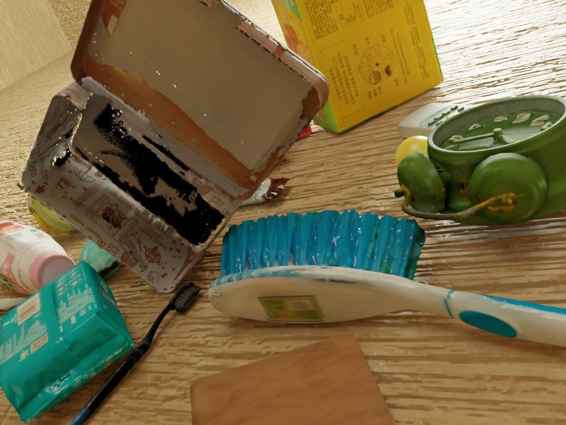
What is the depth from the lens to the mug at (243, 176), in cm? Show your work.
Opposite edges: (194, 133), (289, 147)
Physical span across the line of sight ≈ 11.4 cm
Span in pixels = √((289 − 194)² + (147 − 133)²) = 96 px
Focal length ≈ 610 px
Depth = focal length × physical span / span in pixels = 610 × 11.4 / 96 = 72.4 cm
